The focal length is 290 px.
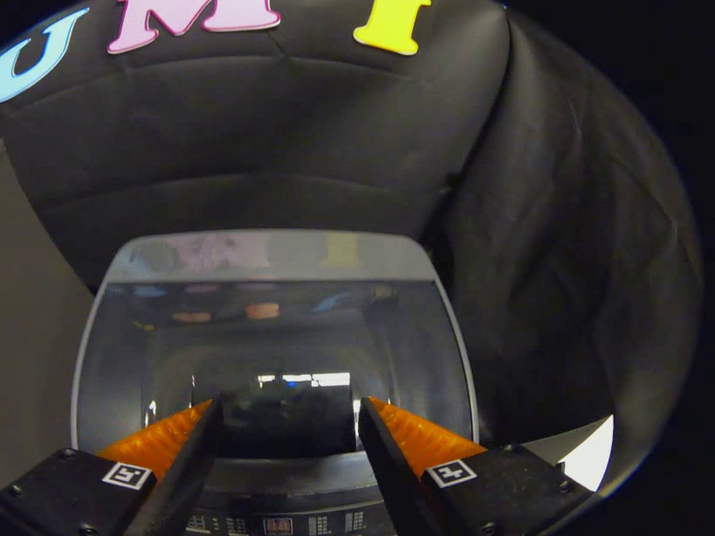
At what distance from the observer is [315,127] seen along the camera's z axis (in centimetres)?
56.1

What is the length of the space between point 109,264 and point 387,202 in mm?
855

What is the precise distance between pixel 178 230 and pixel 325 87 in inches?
21.62

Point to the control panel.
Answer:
(278,523)

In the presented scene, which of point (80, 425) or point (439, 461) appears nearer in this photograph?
point (439, 461)

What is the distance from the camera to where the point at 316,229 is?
0.80m

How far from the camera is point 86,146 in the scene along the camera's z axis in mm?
357

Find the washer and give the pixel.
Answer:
(273,317)

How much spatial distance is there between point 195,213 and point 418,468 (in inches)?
29.00

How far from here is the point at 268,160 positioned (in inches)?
23.18

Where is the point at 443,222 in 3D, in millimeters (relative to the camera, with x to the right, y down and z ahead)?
(269, -163, 852)

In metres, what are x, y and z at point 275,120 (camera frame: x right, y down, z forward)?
(-0.151, -0.369, 0.518)

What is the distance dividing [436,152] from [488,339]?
616mm

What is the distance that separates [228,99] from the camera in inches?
17.46

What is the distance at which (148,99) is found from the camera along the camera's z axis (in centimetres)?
36.2

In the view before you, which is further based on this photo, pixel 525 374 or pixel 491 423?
pixel 491 423

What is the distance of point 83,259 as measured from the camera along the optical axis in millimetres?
560

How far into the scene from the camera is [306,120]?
543 millimetres

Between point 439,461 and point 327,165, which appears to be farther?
point 327,165
